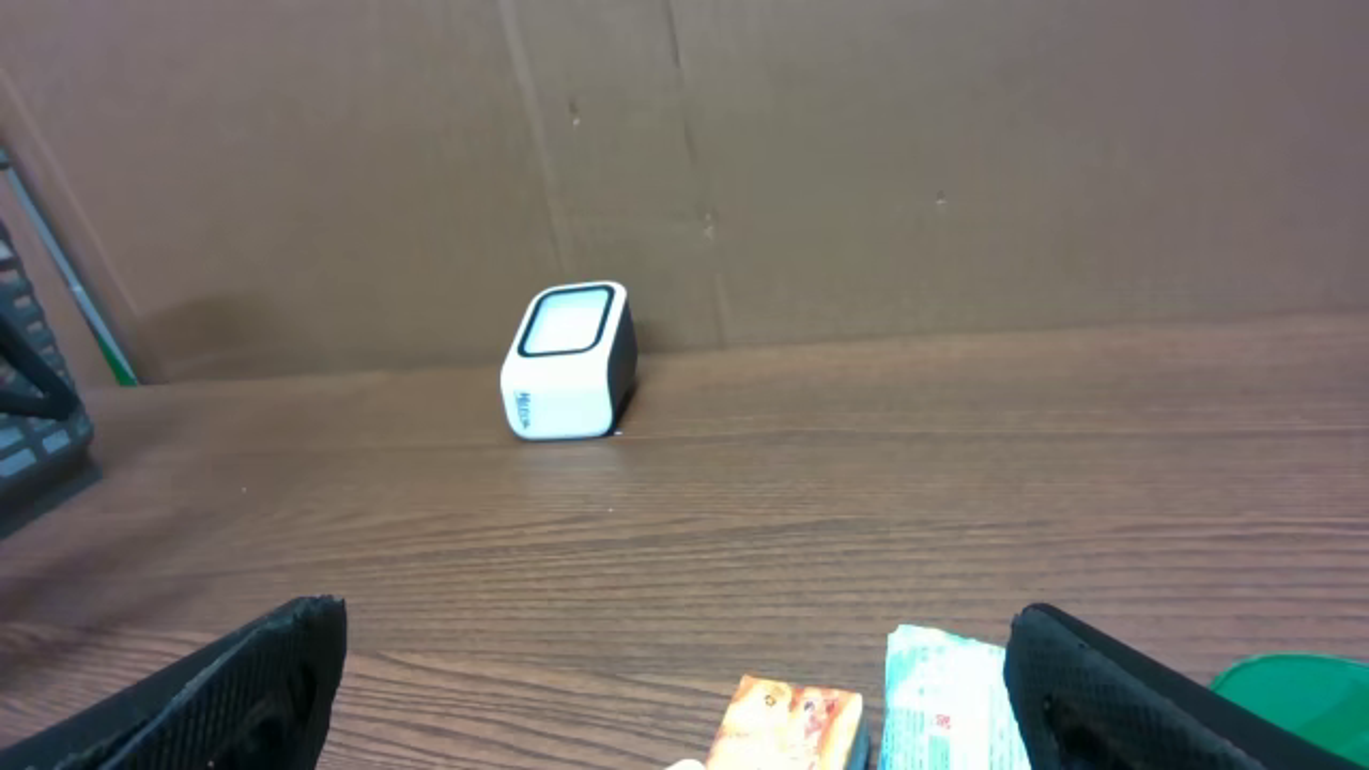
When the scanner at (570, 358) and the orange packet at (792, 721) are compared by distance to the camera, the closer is the orange packet.
